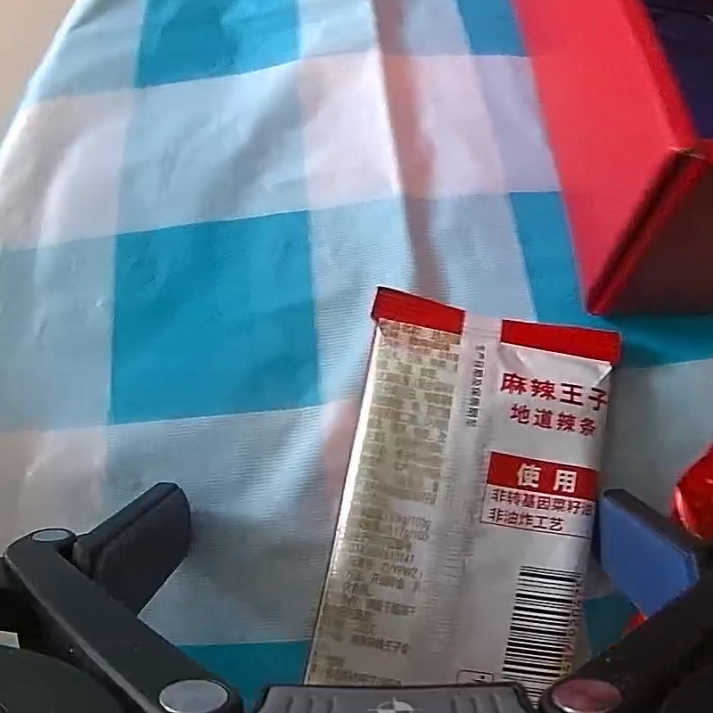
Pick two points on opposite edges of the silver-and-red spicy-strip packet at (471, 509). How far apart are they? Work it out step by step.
True size ≈ 5.6 cm
Edge pixels: (345, 486), (592, 532)
Apparent size = √((592 − 345)² + (532 − 486)²) = 251 px
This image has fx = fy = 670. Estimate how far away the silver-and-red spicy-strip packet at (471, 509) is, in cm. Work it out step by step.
Distance from the camera = focal length × true size / apparent size = 670 × 5.6 / 251 = 14.9 cm
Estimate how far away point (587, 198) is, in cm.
15.8
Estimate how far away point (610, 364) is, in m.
0.154
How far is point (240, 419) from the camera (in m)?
0.158
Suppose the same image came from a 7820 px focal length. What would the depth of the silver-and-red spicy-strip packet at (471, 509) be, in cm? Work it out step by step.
Distance from the camera = focal length × true size / apparent size = 7820 × 5.6 / 251 = 174.5 cm
